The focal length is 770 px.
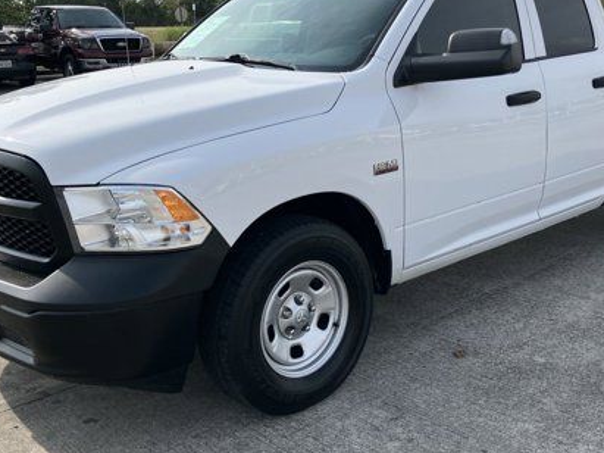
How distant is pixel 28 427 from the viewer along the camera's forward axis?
3.36 meters

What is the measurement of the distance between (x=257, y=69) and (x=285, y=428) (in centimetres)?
162

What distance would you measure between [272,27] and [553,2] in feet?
5.56

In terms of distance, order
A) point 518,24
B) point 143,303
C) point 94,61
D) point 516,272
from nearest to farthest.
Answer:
point 143,303, point 518,24, point 516,272, point 94,61

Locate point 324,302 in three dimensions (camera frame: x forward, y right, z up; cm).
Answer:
(339, 10, -33)

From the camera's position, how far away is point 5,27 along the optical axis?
29.6m

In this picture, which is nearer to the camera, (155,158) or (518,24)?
(155,158)

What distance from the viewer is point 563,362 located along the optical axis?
3.73 metres

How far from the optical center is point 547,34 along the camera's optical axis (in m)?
4.30

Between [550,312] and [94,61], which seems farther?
[94,61]

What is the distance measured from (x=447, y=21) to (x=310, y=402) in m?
1.95

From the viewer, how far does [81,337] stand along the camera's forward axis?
8.94 ft

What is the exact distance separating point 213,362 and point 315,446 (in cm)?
53

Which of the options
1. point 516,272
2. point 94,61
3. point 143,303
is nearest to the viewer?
point 143,303

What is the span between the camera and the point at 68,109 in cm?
317

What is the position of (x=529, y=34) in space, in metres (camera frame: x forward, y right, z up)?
(4.19, 1.25, 1.06)

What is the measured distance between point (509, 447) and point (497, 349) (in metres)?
0.91

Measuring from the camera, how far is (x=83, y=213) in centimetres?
273

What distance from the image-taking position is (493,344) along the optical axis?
156 inches

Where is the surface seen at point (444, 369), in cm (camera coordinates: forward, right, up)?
(371, 68, -68)

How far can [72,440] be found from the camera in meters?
3.25

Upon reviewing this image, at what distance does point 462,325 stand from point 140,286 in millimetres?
2089
